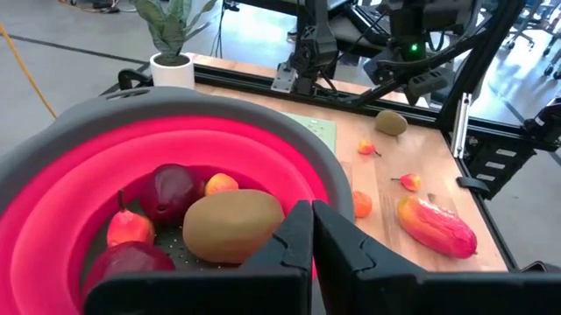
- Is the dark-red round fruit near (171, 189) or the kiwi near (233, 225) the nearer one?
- The kiwi
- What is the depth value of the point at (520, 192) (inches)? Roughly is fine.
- 75 in
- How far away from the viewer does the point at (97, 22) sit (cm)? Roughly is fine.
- 335 cm
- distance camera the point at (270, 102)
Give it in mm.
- 705 mm
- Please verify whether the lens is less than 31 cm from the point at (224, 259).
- Yes
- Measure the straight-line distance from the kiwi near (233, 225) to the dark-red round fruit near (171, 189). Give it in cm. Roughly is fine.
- 6 cm
